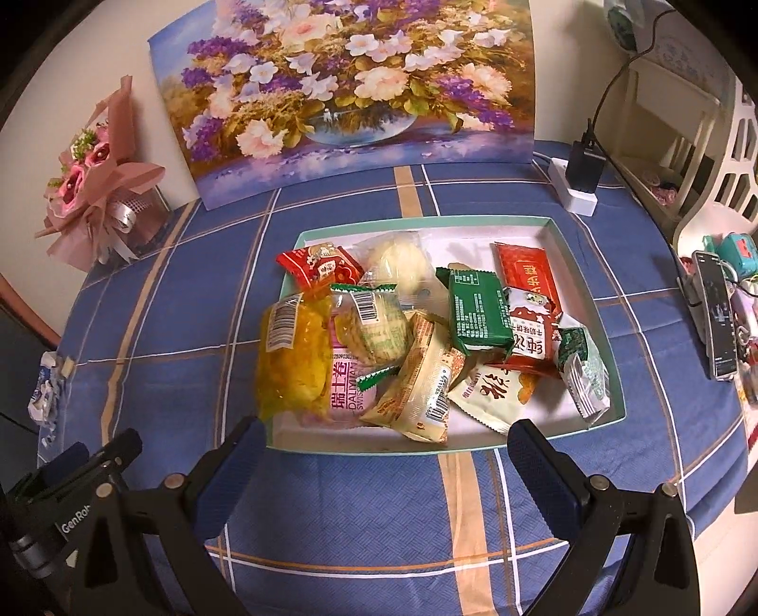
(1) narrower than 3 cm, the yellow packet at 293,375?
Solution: No
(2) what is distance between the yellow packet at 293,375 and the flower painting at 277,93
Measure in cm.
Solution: 41.4
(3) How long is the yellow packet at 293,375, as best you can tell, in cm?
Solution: 8.3
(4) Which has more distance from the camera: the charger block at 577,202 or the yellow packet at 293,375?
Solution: charger block
